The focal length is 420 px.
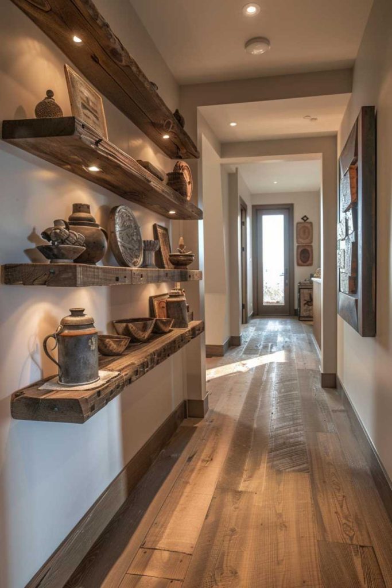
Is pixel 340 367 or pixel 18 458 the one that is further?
pixel 340 367

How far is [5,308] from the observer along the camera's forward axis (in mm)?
1264

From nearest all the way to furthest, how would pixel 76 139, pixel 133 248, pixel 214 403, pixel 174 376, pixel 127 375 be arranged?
pixel 76 139 < pixel 127 375 < pixel 133 248 < pixel 174 376 < pixel 214 403

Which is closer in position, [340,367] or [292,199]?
[340,367]

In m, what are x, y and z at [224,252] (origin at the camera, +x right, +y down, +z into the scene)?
(0.37, -0.54, 5.56)

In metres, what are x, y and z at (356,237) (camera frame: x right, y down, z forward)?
(0.96, -0.34, 2.53)

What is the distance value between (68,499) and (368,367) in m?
1.79

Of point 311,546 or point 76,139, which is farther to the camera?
point 311,546

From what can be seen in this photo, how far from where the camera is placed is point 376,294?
2.22 metres

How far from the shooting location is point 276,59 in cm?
287

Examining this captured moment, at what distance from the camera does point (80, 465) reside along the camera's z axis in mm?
1681

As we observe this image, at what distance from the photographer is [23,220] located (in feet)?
4.40

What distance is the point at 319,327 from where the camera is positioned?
508 centimetres

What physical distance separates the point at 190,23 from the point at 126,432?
2.34 m

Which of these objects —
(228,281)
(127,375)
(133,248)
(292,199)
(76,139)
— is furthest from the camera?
(292,199)

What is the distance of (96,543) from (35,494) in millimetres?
551

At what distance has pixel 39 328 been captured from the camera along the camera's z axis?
4.70ft

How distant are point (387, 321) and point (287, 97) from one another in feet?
6.42

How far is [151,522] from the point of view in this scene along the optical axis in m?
1.93

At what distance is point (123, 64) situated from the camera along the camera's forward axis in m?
1.66

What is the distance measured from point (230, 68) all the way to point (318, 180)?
540cm

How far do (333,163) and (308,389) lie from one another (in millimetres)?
2164

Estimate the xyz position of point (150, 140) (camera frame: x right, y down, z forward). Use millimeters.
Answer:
(-275, -915, 2520)
